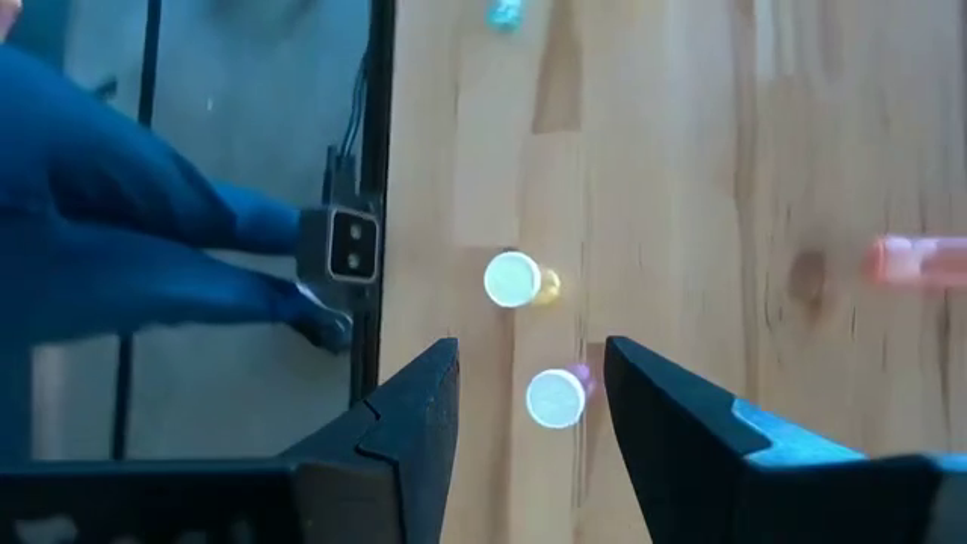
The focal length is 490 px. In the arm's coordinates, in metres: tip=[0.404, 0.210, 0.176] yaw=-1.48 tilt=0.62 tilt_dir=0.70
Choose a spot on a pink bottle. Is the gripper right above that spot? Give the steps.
Pink bottle: at (555, 396)
Spot straight below the gripper: (635, 348)
Offset right in the picture ~ -0.029 m
Offset up in the picture ~ -0.021 m
Picture right, in the arm's axes = (cos(yaw), sin(yaw)) = (cos(-1.48), sin(-1.48)) = (0.091, -0.996)
Picture up, in the arm's axes = (-sin(yaw), cos(yaw)) = (0.996, 0.091)
Move = offset right * picture right + offset up * picture up = -0.029 * (0.091, -0.996) + (-0.021) * (0.996, 0.091) = (-0.024, 0.027) m
Target = tip + move = (0.404, 0.210) + (-0.024, 0.027) = (0.380, 0.237) m
Length of the move = sqrt((-0.024)**2 + 0.027**2) = 0.036 m
Lined up (within 0.02 m)? 0.036 >= 0.02, so no
